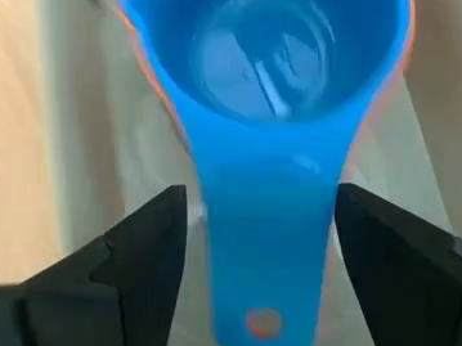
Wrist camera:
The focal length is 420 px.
In this image, the depth of the blue measuring cup at <272, 89> is roughly 0.140m.
The lateral move that lines the hand up with the blue measuring cup at <272, 89> is 0.007m to the right.
